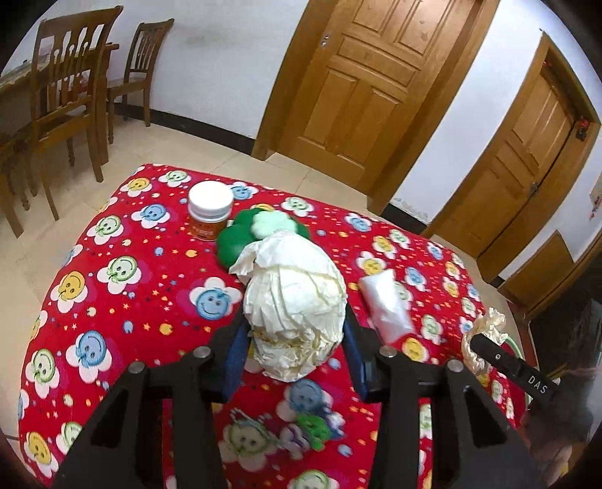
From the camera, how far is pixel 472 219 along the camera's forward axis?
154.3cm

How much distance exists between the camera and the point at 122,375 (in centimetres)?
5.4

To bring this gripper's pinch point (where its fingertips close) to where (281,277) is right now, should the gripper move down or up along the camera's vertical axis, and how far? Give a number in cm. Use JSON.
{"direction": "up", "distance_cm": 2.3}

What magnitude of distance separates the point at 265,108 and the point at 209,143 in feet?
1.608

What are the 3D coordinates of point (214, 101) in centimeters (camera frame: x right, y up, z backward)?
(-56.9, 99.8, -125.9)

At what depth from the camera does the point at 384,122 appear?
128.6 centimetres

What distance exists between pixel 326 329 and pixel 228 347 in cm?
4.2

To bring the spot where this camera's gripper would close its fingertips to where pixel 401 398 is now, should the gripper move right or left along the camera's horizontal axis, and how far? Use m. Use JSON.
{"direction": "right", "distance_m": 0.031}

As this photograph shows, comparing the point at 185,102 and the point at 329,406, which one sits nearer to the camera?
the point at 329,406

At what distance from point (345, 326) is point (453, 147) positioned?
58.17 inches

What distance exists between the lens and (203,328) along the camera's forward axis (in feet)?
0.492

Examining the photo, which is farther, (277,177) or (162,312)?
(277,177)

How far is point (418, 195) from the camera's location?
1.357m

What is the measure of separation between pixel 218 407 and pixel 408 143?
1505mm

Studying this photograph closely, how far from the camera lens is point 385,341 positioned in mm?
182

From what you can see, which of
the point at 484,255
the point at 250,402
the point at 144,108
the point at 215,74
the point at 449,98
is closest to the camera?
the point at 250,402

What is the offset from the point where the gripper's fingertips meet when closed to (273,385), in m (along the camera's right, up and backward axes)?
(-0.017, -0.060, -0.010)

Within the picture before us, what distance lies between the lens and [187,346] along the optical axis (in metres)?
0.136

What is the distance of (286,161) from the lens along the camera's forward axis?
1.595 metres

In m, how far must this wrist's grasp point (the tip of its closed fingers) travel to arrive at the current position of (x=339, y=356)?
0.075

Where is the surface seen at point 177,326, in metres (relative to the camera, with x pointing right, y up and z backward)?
(-0.087, -0.055, -0.143)

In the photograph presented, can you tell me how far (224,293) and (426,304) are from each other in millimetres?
230

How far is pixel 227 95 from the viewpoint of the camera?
1.222 meters

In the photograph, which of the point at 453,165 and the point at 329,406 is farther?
the point at 453,165

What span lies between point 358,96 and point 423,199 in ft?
2.633

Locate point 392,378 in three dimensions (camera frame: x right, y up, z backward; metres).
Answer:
(0.030, -0.042, -0.062)

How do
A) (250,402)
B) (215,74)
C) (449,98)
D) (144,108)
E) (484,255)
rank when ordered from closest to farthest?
(250,402), (449,98), (215,74), (144,108), (484,255)
